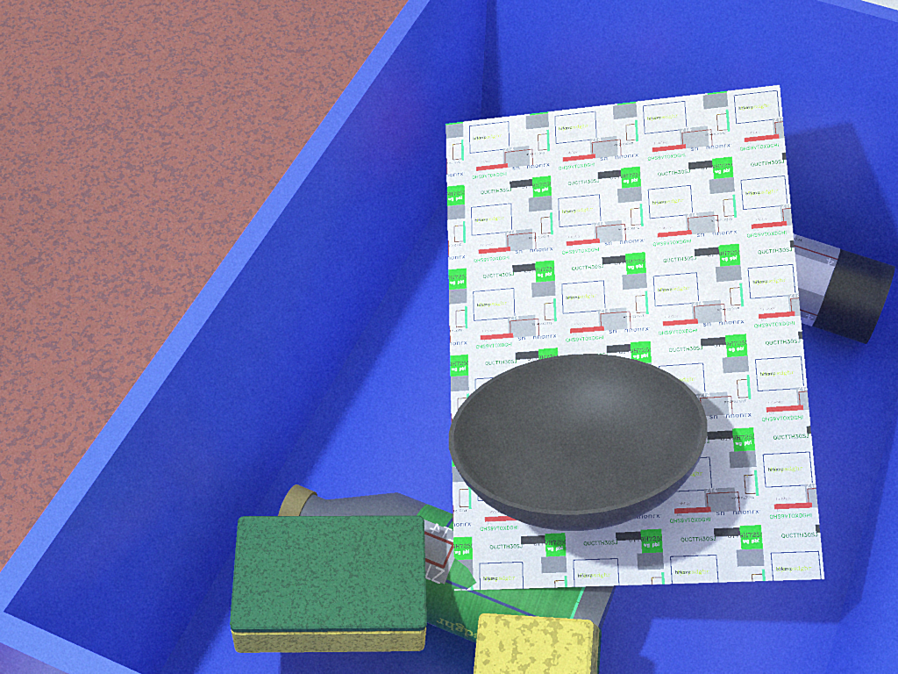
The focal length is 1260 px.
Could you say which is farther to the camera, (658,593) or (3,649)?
(658,593)

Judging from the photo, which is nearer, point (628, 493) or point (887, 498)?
point (628, 493)

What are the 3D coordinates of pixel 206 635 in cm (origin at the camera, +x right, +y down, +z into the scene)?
(-15.1, 18.6, 78.4)

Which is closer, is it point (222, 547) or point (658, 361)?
point (658, 361)

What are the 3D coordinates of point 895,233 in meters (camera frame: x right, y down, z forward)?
(0.337, -0.078, 0.948)

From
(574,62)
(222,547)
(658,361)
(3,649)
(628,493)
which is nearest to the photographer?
(3,649)

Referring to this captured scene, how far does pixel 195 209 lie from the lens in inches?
75.60

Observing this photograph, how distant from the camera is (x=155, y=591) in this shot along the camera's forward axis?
2.362 ft

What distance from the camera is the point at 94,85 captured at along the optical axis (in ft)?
6.826

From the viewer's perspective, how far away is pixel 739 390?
2.395 ft

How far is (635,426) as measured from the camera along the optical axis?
73.1 cm

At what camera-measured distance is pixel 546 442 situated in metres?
0.737

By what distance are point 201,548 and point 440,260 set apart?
0.314 metres

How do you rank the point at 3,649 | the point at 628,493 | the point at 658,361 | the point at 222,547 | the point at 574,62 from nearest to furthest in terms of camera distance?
1. the point at 3,649
2. the point at 628,493
3. the point at 658,361
4. the point at 222,547
5. the point at 574,62

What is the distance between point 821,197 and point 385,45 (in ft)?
1.207

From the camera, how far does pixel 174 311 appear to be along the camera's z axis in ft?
5.909

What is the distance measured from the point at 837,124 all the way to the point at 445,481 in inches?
14.84

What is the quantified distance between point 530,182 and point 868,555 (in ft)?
1.021

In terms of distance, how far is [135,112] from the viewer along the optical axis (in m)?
2.044

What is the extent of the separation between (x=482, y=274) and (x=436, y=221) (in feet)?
0.719

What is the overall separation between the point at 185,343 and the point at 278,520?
0.419ft

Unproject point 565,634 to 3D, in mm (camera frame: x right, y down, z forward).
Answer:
(64, 165, 695)

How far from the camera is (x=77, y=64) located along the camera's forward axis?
2.111 metres
